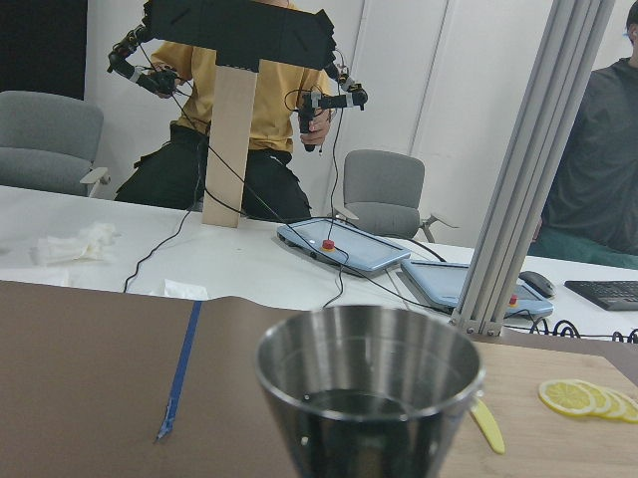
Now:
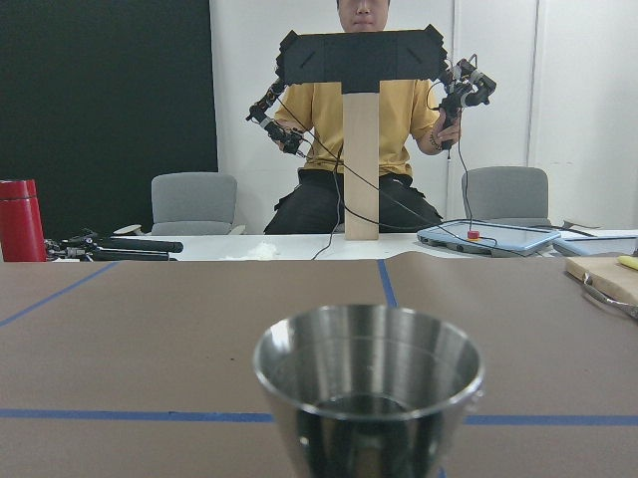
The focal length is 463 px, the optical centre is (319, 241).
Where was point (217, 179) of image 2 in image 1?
[80, 109]
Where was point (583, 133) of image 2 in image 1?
[465, 132]
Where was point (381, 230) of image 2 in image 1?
[242, 216]
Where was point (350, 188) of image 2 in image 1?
[212, 170]
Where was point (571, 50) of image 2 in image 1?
[471, 47]
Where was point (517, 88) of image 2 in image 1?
[416, 74]
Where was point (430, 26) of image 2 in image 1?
[322, 11]
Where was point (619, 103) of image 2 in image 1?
[502, 109]
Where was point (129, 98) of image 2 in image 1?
out of view
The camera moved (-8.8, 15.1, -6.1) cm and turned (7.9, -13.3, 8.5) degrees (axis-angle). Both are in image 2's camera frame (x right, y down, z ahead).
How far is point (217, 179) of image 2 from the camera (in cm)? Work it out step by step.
Match in image 1: (80, 109)
Lens distortion: small
Corrected for the turn = (80, 109) rotated by (-7.9, 13.3, -8.5) degrees = (197, 209)
Parallax in y = 209 - 179 = 30 px
Pixels from centre = 209 - 241 = -32 px
Depth = (focal length * move down - pixels from centre * move ahead) / parallax = (463 * 15.1 - (-32) * (-6.1)) / 30 = (6991.3 - 195.2) / 30 = 6796.1 / 30 = 226.5 cm
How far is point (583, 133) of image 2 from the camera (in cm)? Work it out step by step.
Match in image 1: (465, 132)
Lens distortion: small
Corrected for the turn = (465, 132) rotated by (-7.9, 13.3, -8.5) degrees = (573, 160)
Parallax in y = 160 - 133 = 27 px
Pixels from centre = 160 - 241 = -81 px
Depth = (focal length * move down - pixels from centre * move ahead) / parallax = (463 * 15.1 - (-81) * (-6.1)) / 27 = (6991.3 - 494.1) / 27 = 6497.2 / 27 = 240.6 cm
